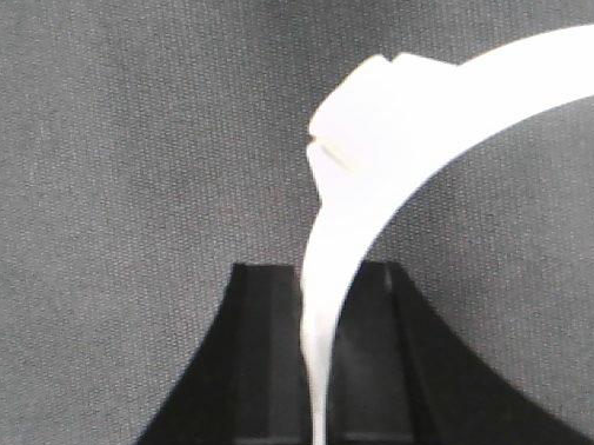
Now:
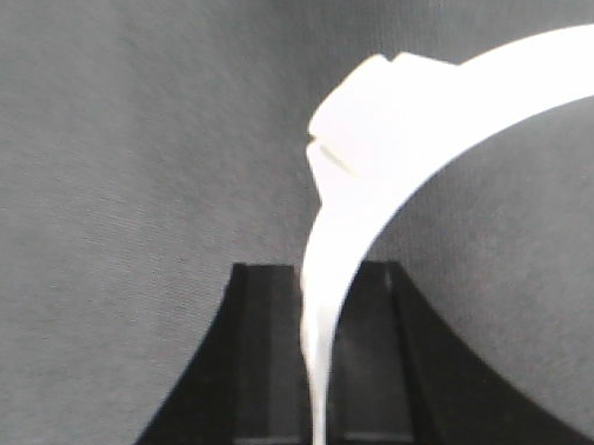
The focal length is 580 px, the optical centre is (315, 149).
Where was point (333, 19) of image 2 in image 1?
[331, 22]
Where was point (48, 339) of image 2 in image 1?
[37, 372]
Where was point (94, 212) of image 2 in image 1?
[79, 237]
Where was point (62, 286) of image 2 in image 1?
[49, 316]
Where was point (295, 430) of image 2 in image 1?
on the gripper
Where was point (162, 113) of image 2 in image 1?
[148, 129]
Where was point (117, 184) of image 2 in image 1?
[102, 207]
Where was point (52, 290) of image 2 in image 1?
[38, 320]
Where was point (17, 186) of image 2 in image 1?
out of view
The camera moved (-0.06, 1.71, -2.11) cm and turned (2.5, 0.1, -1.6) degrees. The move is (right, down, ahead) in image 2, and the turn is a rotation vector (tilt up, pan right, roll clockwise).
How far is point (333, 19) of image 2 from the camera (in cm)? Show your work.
In image 1: (331, 22)
Lens distortion: small
With the camera's turn undone = (331, 22) rotated by (-2.5, -0.1, 1.6) degrees = (333, 49)
Shift in y = 49 − 19 = 30 px
Pixels from centre = 49 − 149 = -100 px
Depth = (focal length × move down − pixels from centre × move ahead) ÷ shift = (580 × 1.71 − (-100) × (-2.11)) ÷ 30 = (991.8 − 211) ÷ 30 = 780.8 ÷ 30 = 26.0 cm
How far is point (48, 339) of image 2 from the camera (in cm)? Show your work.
In image 1: (37, 372)
Lens distortion: small
With the camera's turn undone = (37, 372) rotated by (-2.5, -0.1, 1.6) degrees = (24, 394)
Shift in y = 394 − 339 = 55 px
Pixels from centre = 394 − 149 = 245 px
Depth = (focal length × move down − pixels from centre × move ahead) ÷ shift = (580 × 1.71 − 245 × (-2.11)) ÷ 55 = (991.8 − (-516.95)) ÷ 55 = 1508.75 ÷ 55 = 27.4 cm
